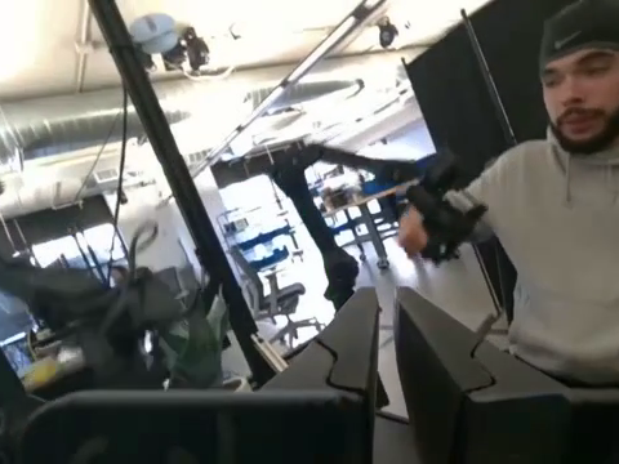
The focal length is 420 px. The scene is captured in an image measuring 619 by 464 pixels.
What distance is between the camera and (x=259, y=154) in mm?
4662

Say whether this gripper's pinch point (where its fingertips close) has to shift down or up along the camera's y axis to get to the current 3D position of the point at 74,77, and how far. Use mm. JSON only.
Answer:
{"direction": "up", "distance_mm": 1254}

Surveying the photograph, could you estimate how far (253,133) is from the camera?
15.058ft

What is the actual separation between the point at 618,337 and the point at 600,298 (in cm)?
6.7

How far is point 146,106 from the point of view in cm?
73.6

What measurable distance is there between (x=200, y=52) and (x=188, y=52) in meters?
0.122

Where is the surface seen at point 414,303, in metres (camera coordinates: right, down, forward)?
(0.024, 0.016, 0.092)

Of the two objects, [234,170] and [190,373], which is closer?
[190,373]

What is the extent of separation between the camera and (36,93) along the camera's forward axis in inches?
139.17

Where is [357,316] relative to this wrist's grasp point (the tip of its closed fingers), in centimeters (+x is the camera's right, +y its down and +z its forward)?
(-1.0, -0.3, -2.3)

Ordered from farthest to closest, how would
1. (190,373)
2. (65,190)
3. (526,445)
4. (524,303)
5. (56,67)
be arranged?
(65,190) → (56,67) → (524,303) → (190,373) → (526,445)

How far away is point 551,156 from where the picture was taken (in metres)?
0.659

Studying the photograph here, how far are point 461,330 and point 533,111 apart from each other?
2.036 m

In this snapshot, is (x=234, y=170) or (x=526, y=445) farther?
(x=234, y=170)

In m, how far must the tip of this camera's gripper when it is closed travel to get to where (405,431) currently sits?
0.435

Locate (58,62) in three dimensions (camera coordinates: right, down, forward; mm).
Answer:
(-1851, -1260, 3269)

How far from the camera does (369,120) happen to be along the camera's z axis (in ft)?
14.992

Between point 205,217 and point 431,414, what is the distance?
0.721 meters

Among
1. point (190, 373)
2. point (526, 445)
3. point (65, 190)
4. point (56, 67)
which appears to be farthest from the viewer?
point (65, 190)

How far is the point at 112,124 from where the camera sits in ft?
12.362

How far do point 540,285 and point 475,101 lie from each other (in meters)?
1.523

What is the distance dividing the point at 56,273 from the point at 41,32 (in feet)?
10.234

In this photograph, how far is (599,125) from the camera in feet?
1.861

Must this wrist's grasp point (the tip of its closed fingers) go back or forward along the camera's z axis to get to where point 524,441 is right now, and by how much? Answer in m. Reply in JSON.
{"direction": "back", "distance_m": 0.066}

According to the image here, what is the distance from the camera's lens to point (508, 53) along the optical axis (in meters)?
1.794

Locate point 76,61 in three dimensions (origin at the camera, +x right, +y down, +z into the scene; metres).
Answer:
(-1.754, -1.296, 3.327)

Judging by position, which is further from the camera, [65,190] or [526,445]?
[65,190]
